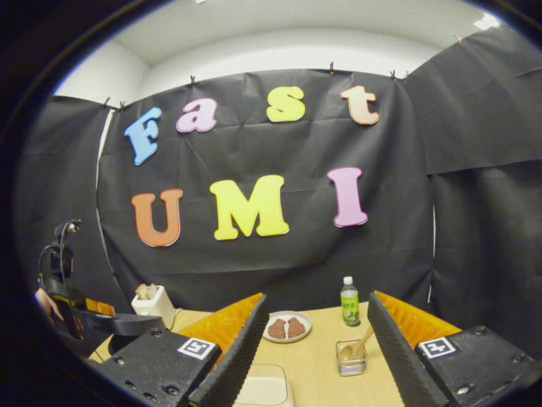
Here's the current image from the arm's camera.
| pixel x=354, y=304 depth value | 22.4 inches |
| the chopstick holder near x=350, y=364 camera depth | 12.4 inches |
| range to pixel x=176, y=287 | 35.4 inches |
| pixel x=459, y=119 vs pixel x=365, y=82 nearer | pixel x=459, y=119 |
